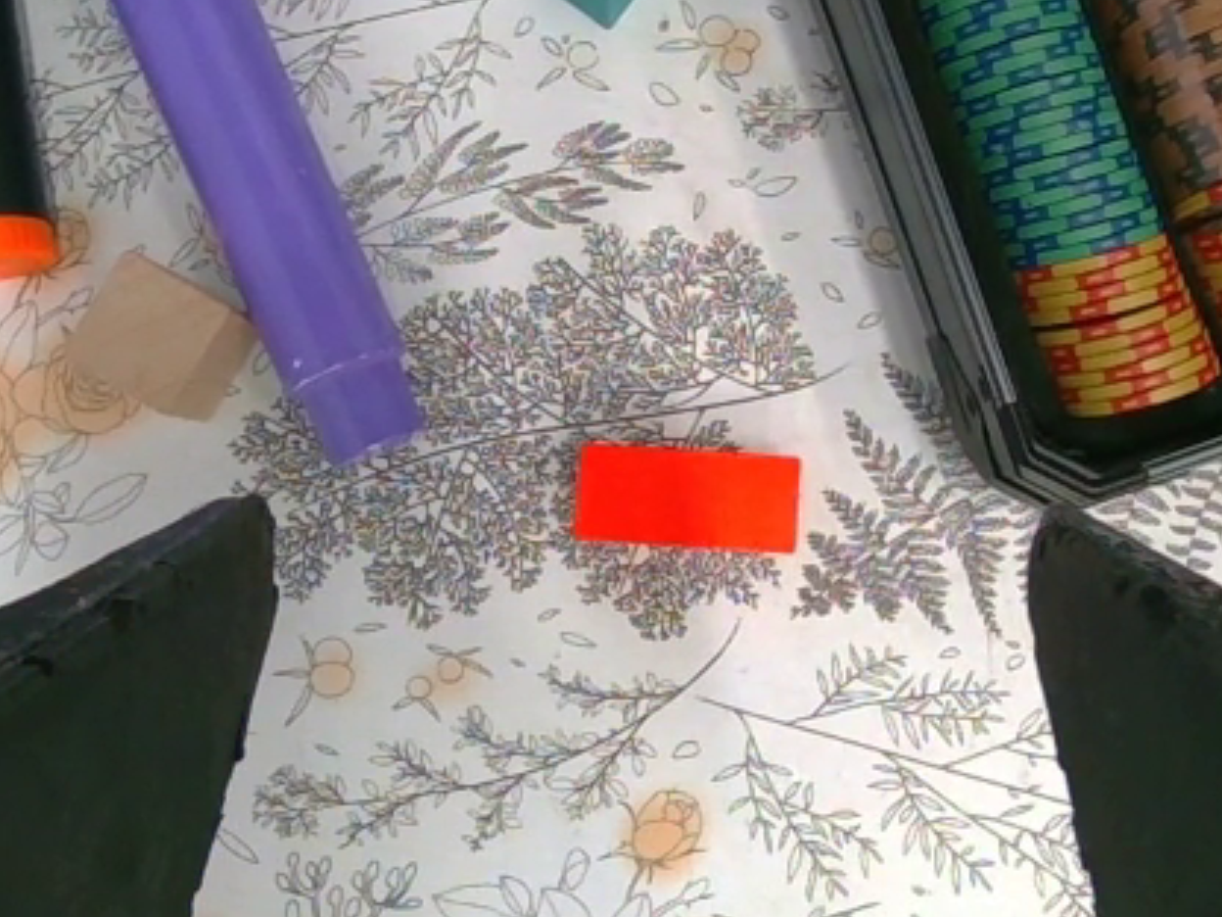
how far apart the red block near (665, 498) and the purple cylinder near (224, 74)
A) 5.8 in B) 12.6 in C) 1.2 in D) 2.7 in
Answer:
A) 5.8 in
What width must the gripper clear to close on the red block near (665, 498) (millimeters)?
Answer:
23 mm
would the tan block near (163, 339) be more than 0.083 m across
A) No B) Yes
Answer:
A) No
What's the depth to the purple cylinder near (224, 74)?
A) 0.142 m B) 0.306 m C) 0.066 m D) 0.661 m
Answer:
B) 0.306 m
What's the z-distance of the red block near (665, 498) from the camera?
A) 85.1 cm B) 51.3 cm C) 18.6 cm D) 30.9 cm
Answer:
D) 30.9 cm
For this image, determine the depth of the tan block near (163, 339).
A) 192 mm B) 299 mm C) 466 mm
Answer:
B) 299 mm
